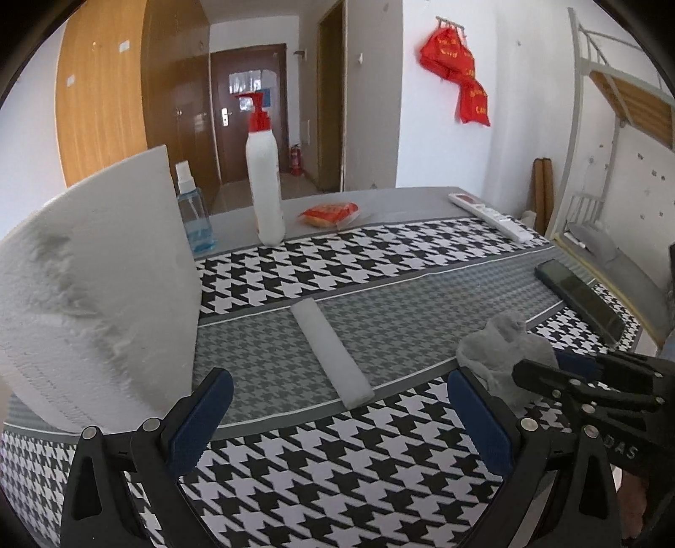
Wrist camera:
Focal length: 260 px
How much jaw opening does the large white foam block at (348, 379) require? 2.1 centimetres
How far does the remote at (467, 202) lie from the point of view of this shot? Somewhere near 41.6 centimetres.
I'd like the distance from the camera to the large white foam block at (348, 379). It's roughly 16.6 centimetres from the lens.
